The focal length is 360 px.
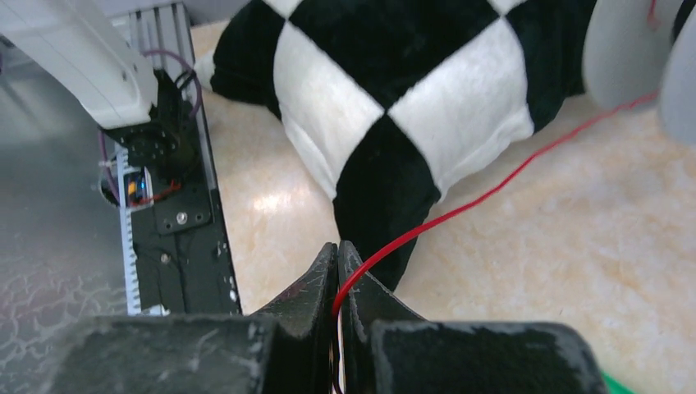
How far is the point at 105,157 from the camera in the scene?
0.49 meters

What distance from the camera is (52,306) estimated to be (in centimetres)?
42.1

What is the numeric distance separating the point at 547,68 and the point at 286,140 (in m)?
0.33

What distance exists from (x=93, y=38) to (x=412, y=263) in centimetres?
38.3

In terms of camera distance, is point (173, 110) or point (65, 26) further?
point (173, 110)

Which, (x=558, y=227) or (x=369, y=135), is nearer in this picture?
(x=369, y=135)

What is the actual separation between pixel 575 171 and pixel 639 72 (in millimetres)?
213

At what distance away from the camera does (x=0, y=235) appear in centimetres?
45.4

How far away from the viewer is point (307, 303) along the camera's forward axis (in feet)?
0.28

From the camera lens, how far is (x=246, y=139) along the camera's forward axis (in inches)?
19.88

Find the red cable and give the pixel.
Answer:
[492, 190]

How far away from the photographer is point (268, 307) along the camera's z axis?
0.272ft

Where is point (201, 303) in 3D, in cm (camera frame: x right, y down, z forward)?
(-17.6, 12.4, 42.3)

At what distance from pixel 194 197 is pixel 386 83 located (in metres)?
0.29

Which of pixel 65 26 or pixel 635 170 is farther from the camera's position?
pixel 635 170

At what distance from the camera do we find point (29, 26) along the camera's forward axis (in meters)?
0.25

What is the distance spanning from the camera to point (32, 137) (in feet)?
1.66

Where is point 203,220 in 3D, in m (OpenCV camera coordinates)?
(-0.186, 0.027, 0.454)
